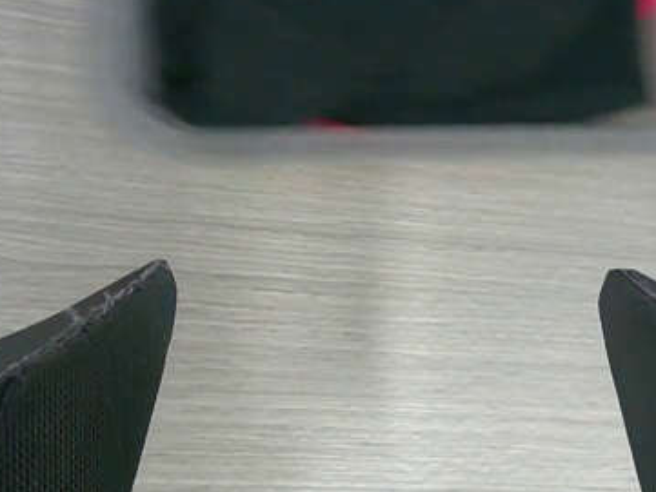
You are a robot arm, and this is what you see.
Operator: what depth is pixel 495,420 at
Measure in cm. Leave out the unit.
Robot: 36.7
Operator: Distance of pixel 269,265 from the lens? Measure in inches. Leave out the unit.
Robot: 14.6
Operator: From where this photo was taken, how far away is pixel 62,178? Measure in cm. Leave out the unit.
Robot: 36.9
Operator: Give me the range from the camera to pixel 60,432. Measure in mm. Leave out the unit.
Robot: 106
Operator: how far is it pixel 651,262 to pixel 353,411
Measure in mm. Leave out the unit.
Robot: 182
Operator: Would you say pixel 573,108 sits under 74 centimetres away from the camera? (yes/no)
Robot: Yes.
